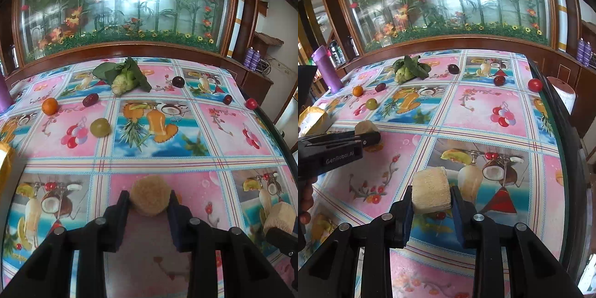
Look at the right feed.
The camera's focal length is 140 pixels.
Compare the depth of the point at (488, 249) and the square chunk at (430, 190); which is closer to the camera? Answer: Should be the point at (488, 249).
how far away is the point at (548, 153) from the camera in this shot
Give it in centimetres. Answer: 16 centimetres or so.
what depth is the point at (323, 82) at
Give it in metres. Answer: That's 1.38 metres.
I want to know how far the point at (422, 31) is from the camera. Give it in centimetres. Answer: I'd estimate 90 centimetres.
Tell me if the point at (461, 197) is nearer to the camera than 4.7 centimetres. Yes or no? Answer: No.
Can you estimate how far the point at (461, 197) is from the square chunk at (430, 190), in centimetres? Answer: Estimated: 2 centimetres.
